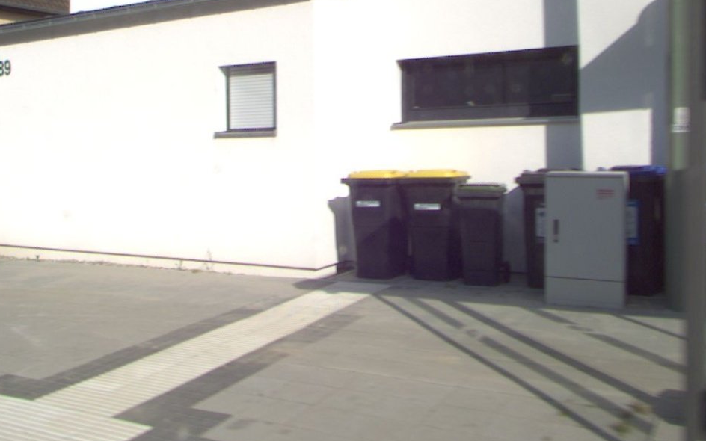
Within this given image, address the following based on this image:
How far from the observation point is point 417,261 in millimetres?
7483

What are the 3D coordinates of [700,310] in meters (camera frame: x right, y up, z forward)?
(2.59, -0.64, 5.82)

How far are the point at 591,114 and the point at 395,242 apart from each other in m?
2.25

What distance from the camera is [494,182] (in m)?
7.76

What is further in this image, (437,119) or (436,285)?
(437,119)

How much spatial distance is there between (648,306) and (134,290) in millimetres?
4675

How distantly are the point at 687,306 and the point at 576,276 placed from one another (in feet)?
2.65

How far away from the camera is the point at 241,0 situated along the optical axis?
8.13 metres

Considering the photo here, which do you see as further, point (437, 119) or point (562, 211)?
point (437, 119)

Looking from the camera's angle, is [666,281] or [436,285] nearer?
[666,281]

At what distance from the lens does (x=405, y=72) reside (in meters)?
8.22

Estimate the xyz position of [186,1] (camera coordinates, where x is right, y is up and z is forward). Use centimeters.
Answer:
(-192, 243, 821)

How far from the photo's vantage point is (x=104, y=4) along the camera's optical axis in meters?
9.93

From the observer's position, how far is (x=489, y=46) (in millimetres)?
7630

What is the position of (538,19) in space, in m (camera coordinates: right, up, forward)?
(1.84, 1.94, 7.40)

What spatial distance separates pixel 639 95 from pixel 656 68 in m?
0.28

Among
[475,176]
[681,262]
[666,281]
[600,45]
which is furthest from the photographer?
[475,176]

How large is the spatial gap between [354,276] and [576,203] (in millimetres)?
2616

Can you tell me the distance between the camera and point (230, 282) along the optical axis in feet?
25.0

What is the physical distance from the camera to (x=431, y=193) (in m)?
7.35

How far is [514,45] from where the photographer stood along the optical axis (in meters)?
7.53

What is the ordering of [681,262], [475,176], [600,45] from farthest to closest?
[475,176]
[600,45]
[681,262]

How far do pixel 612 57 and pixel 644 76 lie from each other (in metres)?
0.34
